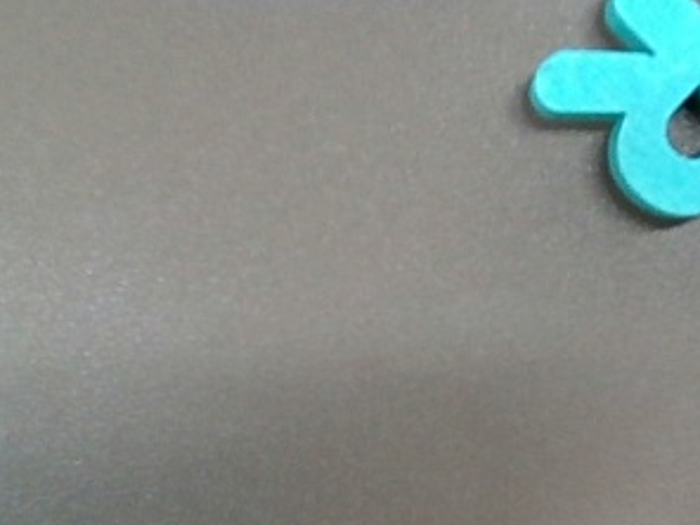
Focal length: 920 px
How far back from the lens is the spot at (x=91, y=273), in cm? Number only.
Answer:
15.2
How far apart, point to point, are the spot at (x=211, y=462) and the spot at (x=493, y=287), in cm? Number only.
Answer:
5.4
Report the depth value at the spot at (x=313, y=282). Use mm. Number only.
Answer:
147
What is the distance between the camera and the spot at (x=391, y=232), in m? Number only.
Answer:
0.145
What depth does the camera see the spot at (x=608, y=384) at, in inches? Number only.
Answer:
5.5
